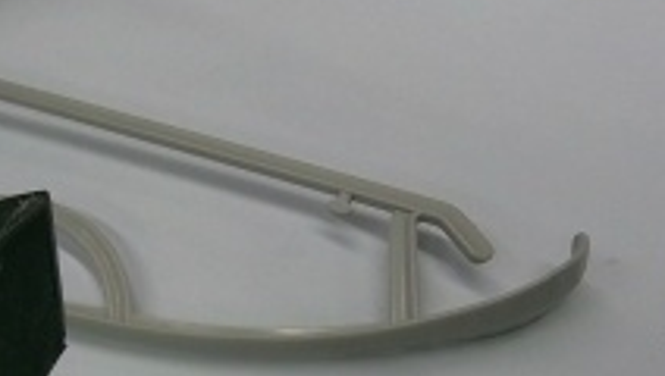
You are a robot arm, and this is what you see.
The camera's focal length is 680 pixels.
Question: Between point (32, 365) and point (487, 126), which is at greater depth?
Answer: point (487, 126)

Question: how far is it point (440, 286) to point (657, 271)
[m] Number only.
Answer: 0.081

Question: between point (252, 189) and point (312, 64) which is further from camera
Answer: point (312, 64)

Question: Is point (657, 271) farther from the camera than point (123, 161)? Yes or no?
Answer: no

